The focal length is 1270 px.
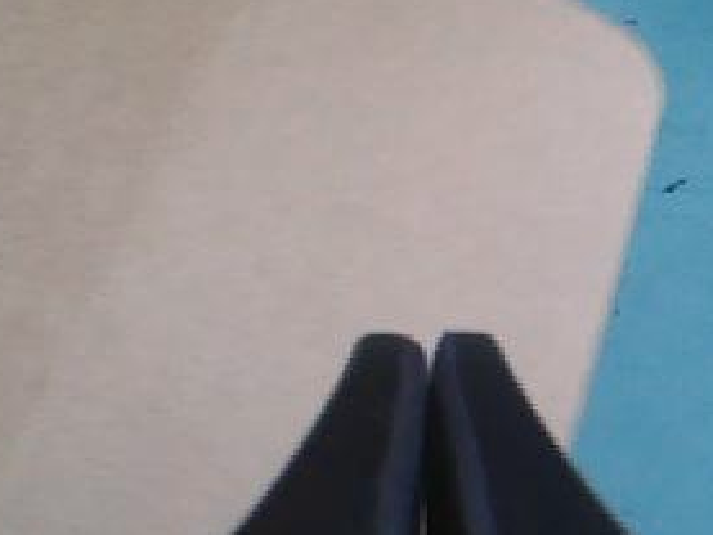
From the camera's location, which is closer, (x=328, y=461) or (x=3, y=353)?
(x=328, y=461)

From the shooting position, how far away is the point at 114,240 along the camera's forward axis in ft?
0.866

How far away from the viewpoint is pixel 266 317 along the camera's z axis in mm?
258

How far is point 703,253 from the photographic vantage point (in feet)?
0.865

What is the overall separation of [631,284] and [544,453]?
0.556 feet

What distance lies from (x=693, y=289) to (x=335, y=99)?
8.6cm

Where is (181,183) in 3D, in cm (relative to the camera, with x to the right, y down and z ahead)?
(-3.7, -1.8, 26.8)

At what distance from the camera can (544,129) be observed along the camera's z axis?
274 mm

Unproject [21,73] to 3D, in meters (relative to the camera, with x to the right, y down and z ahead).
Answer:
(-0.073, -0.042, 0.278)

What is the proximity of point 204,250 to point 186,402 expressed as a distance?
0.102 feet

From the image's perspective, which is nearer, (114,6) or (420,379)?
(420,379)

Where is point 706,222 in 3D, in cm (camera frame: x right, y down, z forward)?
(7.4, -0.9, 26.6)

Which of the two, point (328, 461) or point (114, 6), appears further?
point (114, 6)

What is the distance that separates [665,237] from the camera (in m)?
0.265

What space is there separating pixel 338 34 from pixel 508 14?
0.039m

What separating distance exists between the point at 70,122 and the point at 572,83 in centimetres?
11.0

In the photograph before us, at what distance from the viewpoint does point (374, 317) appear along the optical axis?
0.846 ft

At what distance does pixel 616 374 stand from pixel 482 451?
16.3 cm

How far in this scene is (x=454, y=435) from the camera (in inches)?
3.94

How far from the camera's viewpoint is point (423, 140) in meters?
0.272

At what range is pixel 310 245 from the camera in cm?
26.3
